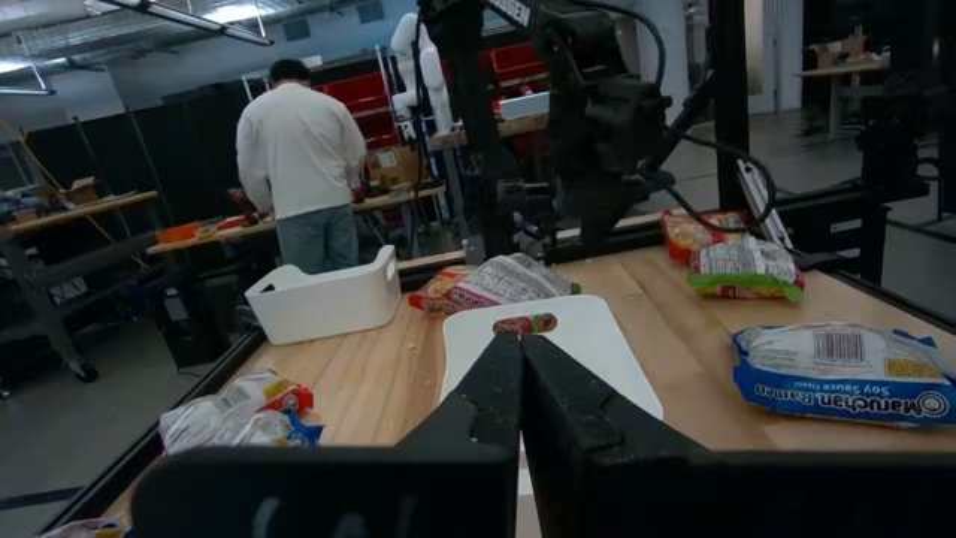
**Question:** Based on this wrist cam shot, is the blue-white packet at pixel column 831, row 371 left of where the TCP is now?
**Answer:** No.

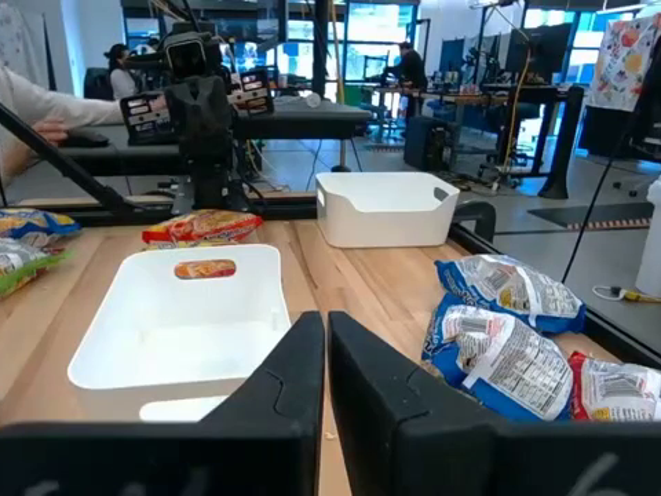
**Question:** Based on this wrist cam shot, is the white plastic tray at pixel column 183, row 335 left of where the TCP is now?
**Answer:** Yes.

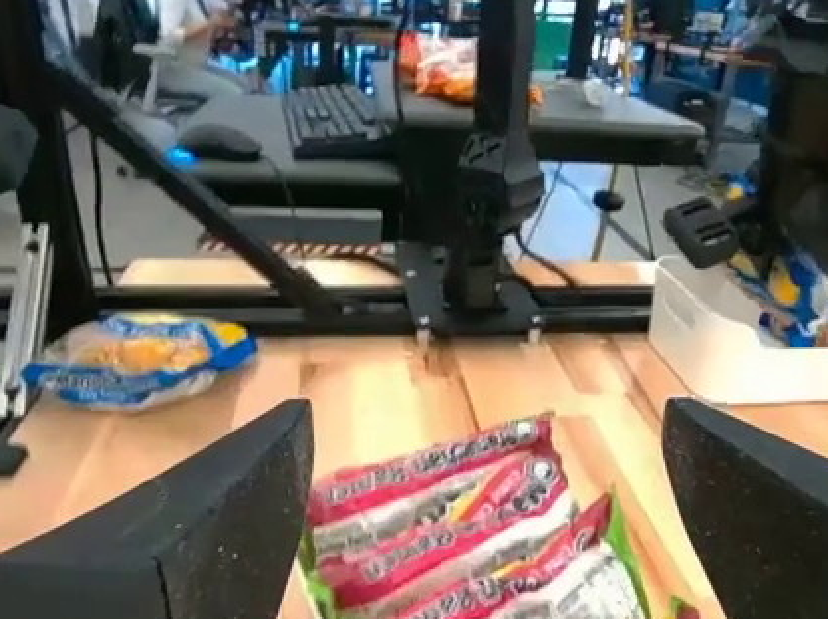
**Question:** Based on this wrist cam shot, is the red-edged Maruchan packet at pixel column 386, row 496 left of where the TCP is now?
**Answer:** Yes.

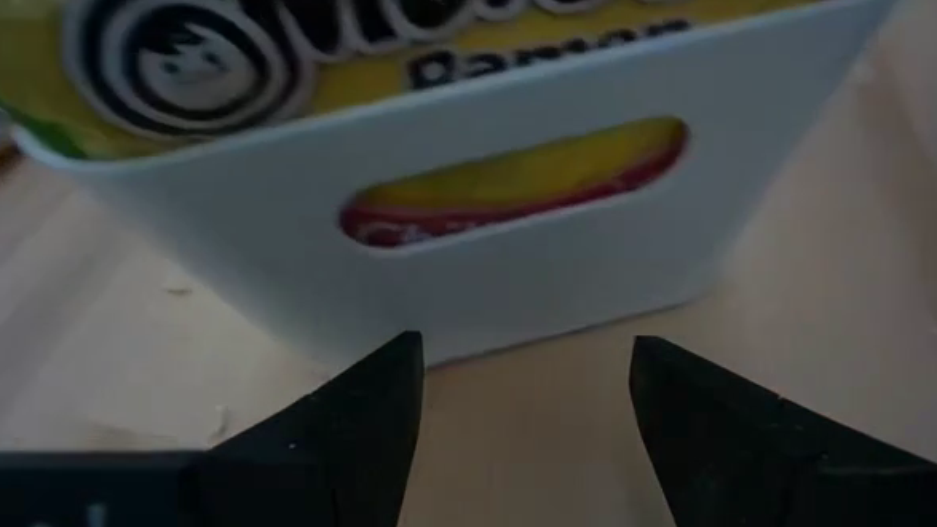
**Question:** Based on this wrist cam shot, is the shrimp ramen packet left of where the TCP is now?
**Answer:** Yes.

